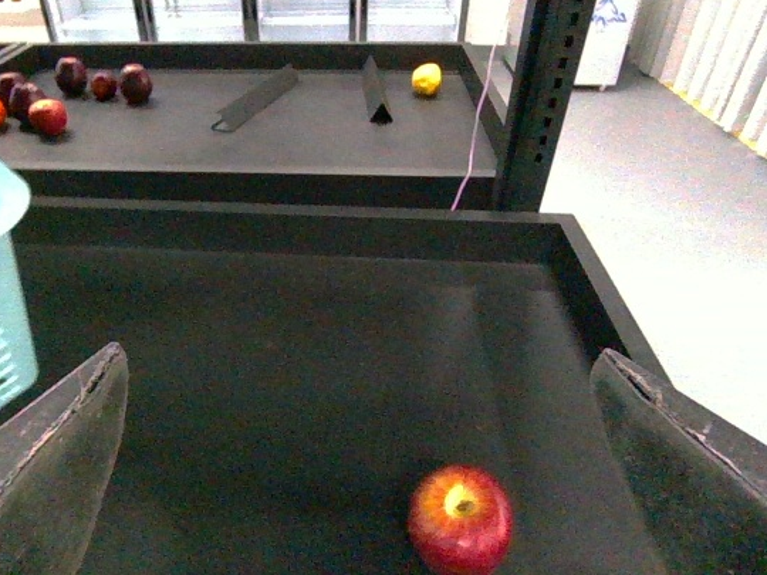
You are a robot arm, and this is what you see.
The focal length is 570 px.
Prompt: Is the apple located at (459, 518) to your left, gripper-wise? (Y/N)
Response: N

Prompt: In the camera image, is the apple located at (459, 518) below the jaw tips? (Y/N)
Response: Y

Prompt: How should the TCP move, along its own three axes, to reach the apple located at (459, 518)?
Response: 101 mm right / 318 mm down / 183 mm forward

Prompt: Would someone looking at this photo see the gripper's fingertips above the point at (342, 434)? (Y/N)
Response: Y

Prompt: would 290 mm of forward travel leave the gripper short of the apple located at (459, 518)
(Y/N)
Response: N

